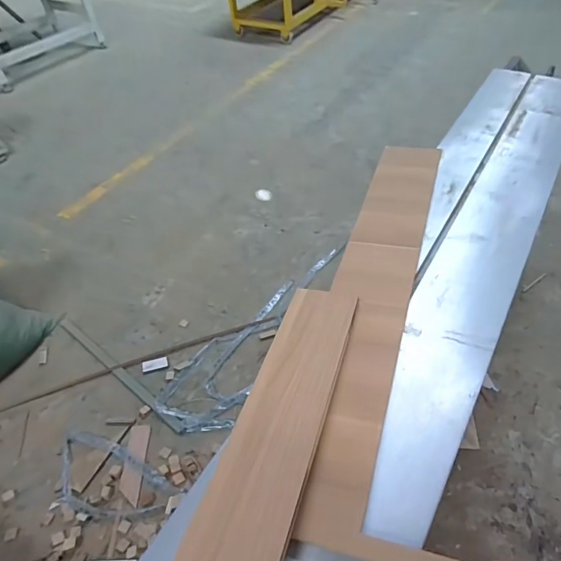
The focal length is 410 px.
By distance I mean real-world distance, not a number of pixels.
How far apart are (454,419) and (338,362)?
243 mm

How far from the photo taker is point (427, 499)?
2.068 ft

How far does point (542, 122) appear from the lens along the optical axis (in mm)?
1583

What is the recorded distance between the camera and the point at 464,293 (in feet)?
3.08

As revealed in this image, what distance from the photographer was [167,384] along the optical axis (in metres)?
1.91

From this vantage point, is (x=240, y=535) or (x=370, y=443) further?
(x=370, y=443)

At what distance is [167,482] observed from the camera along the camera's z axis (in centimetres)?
157.9

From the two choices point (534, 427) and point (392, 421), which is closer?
point (392, 421)

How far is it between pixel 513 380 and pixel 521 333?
38.2 cm

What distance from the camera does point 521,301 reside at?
2.08m

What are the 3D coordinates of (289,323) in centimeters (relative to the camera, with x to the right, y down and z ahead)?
(2.4, 9.5, 86.1)

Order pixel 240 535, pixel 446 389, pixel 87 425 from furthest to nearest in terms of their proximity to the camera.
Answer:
pixel 87 425 → pixel 446 389 → pixel 240 535

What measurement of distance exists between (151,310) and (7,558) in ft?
3.88

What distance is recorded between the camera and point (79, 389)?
6.348 feet

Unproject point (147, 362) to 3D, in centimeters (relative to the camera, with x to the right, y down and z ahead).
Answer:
(-61.9, 40.3, 199.6)

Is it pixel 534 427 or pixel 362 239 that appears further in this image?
pixel 534 427

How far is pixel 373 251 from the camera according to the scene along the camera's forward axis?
3.528ft

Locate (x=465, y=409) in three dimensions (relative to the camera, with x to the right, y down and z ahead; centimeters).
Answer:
(35.3, 24.5, 73.0)

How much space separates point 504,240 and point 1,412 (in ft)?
6.97

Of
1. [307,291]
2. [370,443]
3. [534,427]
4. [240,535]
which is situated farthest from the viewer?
[534,427]

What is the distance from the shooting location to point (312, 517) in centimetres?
61.6

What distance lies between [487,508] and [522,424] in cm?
39.8

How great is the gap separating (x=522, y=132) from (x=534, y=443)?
119.6 cm
